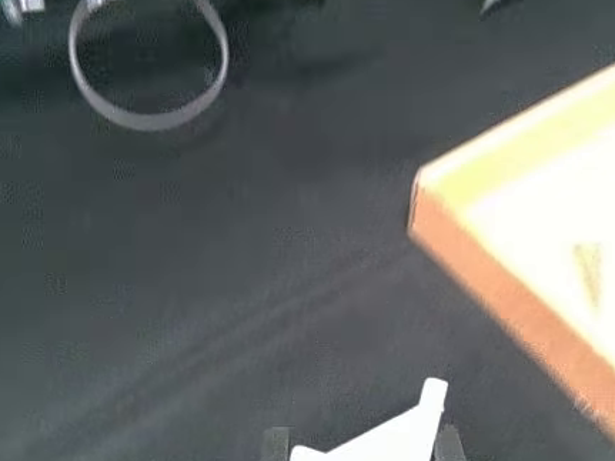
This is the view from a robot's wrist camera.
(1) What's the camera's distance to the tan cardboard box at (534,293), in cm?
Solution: Roughly 22.4 centimetres
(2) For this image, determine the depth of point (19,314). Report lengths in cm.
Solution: Roughly 26.7 centimetres
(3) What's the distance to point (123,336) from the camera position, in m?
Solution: Roughly 0.258 metres
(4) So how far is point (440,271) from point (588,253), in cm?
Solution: Roughly 7.5 centimetres
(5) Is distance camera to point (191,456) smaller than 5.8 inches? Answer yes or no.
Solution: No
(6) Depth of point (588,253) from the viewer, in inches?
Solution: Roughly 10.9 inches
